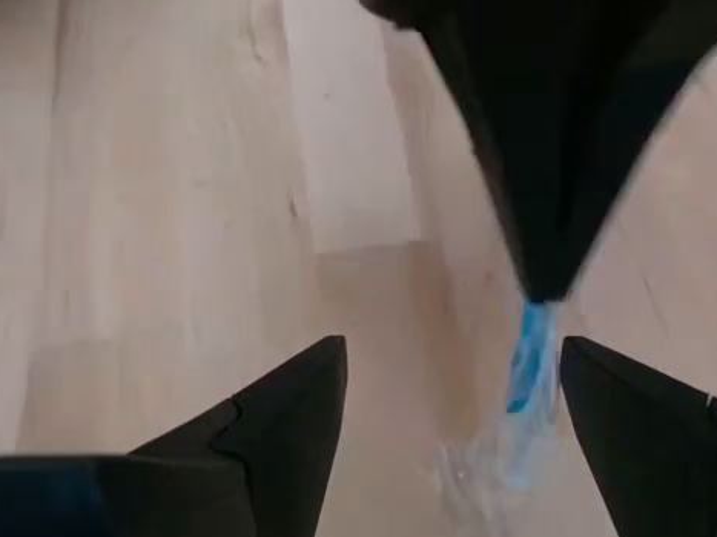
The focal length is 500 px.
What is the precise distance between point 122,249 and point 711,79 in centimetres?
25.9

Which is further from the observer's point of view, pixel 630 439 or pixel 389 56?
pixel 389 56

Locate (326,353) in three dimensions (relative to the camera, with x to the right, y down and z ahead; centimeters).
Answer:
(-0.6, 1.6, 9.7)

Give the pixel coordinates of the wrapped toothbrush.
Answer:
[530,385]

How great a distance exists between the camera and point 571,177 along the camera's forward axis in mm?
91

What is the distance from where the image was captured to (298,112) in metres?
0.203

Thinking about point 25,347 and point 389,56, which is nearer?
point 25,347

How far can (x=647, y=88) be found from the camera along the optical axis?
79 mm

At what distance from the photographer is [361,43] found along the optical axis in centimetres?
21.7

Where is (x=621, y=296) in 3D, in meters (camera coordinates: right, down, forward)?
(0.097, 0.010, 0.174)

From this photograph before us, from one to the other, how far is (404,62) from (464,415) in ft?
0.485

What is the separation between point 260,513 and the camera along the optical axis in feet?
0.213

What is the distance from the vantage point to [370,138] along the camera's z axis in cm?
19.9

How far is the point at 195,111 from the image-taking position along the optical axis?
0.203m

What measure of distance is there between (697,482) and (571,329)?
0.378 ft

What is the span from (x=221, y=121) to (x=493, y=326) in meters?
0.130

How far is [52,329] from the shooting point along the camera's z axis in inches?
6.71

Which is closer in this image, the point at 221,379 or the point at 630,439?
the point at 630,439
